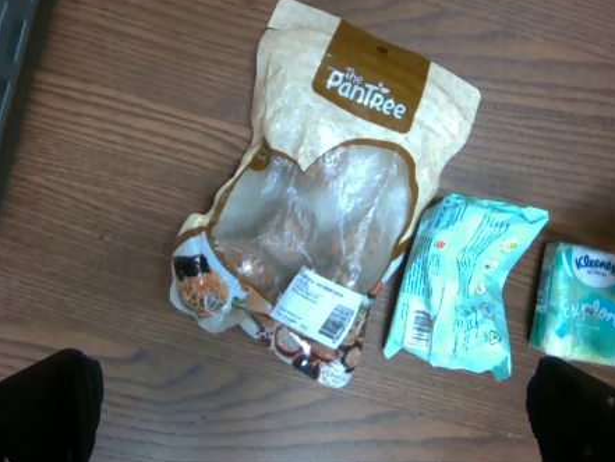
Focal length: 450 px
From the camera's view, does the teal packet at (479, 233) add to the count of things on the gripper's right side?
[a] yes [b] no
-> [a] yes
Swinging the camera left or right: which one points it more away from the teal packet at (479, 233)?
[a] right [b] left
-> [b] left
